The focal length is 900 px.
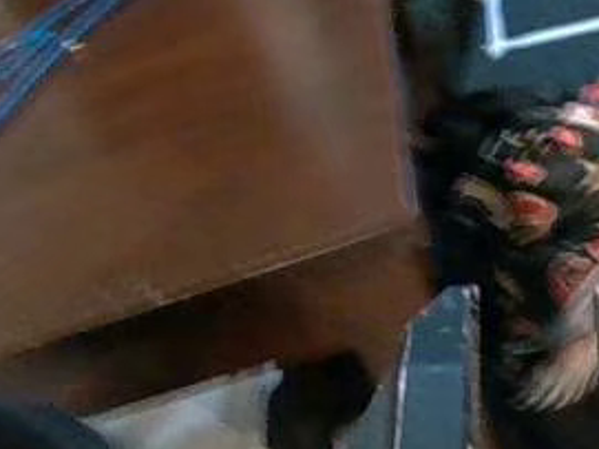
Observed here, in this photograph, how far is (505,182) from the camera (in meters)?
0.69

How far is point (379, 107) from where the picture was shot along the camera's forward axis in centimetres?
49.9

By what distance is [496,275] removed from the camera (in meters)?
0.68

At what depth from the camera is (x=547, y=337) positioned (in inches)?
24.05

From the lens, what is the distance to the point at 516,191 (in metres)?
0.68

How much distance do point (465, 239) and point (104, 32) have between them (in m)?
0.35

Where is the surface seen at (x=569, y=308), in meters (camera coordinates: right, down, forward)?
(0.183, 0.058, 0.602)

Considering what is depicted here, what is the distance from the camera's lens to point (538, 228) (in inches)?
25.70

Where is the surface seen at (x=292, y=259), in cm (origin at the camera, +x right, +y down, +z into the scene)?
(-0.2, 1.6, 41.5)

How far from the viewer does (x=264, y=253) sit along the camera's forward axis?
0.43m

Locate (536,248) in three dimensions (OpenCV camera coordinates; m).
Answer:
(0.172, 0.019, 0.648)

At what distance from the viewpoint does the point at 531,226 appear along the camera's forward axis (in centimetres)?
65.7

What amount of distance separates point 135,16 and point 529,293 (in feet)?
1.36

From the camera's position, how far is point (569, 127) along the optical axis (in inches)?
26.63
